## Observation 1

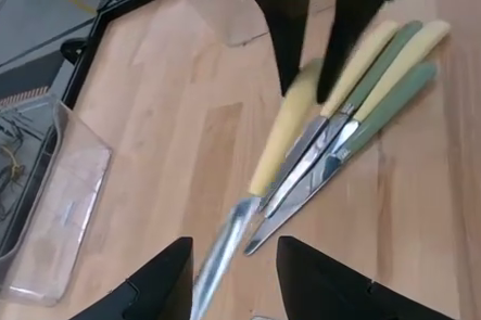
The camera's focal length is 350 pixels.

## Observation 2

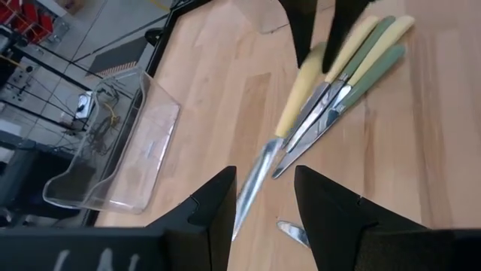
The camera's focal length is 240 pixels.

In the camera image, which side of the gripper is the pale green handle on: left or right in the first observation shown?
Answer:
Right.
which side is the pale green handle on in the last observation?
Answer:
Right.
